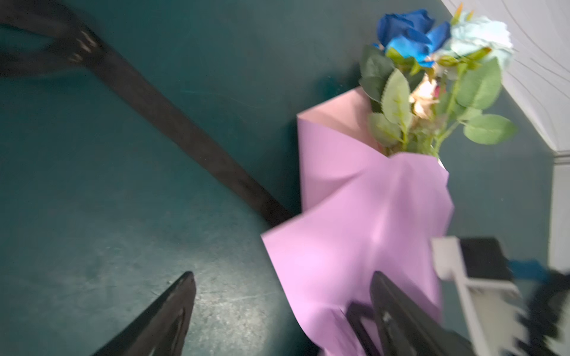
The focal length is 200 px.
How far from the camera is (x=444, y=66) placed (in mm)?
238

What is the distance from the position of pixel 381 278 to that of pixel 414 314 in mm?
20

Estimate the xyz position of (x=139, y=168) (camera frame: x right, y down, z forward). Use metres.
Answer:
(-0.122, -0.003, 0.171)

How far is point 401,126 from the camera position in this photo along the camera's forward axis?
23.4cm

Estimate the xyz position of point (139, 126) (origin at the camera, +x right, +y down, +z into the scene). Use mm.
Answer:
(-124, -37, 173)

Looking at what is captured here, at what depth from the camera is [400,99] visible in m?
0.23

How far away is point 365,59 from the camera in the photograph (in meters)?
0.25

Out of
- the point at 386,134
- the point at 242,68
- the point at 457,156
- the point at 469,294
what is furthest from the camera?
the point at 457,156

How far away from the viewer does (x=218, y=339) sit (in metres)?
0.18

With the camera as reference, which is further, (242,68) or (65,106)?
(242,68)

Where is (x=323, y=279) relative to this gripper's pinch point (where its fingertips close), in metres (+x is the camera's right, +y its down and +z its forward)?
(0.039, 0.044, 0.094)

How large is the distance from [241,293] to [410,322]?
0.544 feet

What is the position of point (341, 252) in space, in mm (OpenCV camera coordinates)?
(54, 70, 185)

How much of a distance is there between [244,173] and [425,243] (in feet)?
0.59

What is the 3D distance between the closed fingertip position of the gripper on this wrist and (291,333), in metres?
0.16

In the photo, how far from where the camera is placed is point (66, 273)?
0.15 metres

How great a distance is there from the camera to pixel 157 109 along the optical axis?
179 millimetres

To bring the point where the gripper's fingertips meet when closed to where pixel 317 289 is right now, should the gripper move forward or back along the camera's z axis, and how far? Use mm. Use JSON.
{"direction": "forward", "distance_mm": 97}

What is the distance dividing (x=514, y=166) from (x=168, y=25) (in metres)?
0.69

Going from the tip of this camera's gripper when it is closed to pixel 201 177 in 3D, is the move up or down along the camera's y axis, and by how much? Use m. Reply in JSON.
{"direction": "up", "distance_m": 0.046}

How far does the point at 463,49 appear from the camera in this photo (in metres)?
0.23

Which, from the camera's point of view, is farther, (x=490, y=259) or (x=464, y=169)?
(x=464, y=169)

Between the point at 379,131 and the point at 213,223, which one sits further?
the point at 379,131

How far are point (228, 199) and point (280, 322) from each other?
5.24 inches

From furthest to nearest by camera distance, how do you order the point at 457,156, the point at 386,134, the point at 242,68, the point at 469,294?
the point at 457,156
the point at 386,134
the point at 242,68
the point at 469,294

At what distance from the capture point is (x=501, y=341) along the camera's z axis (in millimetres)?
130

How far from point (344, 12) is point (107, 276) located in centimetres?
38.5
